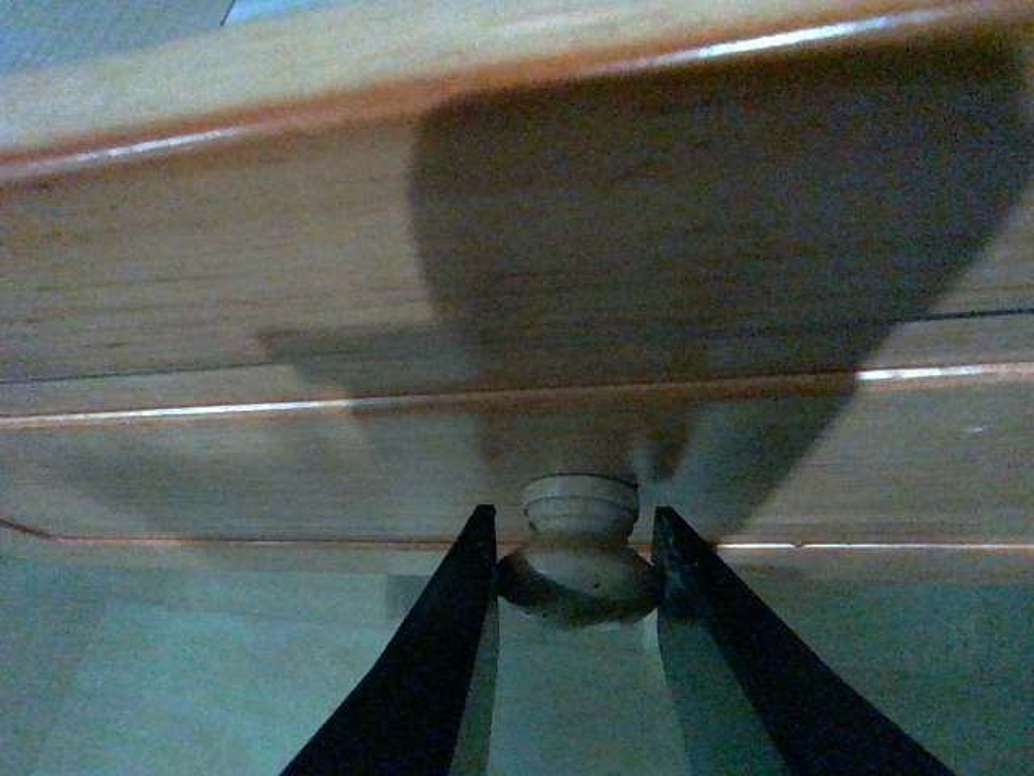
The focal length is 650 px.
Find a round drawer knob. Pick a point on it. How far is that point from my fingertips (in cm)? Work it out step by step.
Where the fingertips would meet: pixel (573, 533), depth ≈ 10.2 cm
Round drawer knob: pixel (575, 542), depth ≈ 8.8 cm
Ahead = object depth - fingertip depth = 8.8 - 10.2 = -1.4 cm
Right of the fingertips ≈ -0.1 cm
Down from the fingertips ≈ -0.2 cm
Distance = √(ahead² + right² + down²) = √((-1.4)² + (-0.1)² + (-0.2)²) = 1.4 cm
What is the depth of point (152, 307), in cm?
6.8
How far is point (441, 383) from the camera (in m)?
0.080
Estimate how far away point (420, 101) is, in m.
0.052
